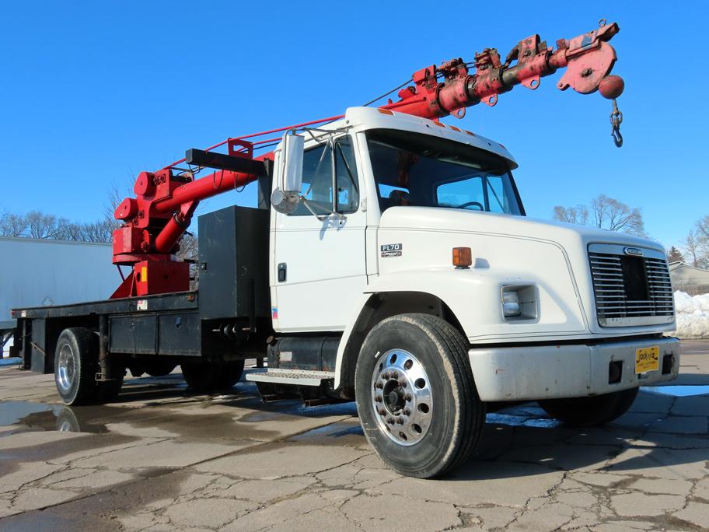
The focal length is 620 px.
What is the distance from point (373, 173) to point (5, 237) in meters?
18.8

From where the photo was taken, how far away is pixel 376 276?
16.0 ft

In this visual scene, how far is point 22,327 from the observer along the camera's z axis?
34.3 feet

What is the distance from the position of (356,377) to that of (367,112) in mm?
2174

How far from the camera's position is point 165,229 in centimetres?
930

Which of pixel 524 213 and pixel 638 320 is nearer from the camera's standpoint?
pixel 638 320

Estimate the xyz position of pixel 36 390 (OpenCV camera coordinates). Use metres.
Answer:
(-5.70, 2.24, 11.18)

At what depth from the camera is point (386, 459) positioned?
4320 mm

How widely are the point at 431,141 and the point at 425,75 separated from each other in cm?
152

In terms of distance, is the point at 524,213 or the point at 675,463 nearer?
the point at 675,463

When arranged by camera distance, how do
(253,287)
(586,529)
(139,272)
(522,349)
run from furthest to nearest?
(139,272)
(253,287)
(522,349)
(586,529)

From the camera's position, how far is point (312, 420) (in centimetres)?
682

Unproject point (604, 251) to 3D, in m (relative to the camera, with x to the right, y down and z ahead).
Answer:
(1.74, -0.10, 4.33)

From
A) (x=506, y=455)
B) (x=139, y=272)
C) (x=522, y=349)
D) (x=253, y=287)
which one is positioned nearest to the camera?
(x=522, y=349)

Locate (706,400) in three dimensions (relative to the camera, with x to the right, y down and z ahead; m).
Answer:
(3.84, 1.47, 6.81)

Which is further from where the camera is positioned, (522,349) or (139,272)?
(139,272)

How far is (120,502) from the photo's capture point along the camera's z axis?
401 centimetres

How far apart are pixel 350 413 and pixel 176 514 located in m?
3.62

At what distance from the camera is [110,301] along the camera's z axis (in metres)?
8.30

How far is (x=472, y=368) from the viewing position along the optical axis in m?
3.90

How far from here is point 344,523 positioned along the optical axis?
3.40 m

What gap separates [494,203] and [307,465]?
288 cm

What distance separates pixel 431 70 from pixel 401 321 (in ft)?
11.1
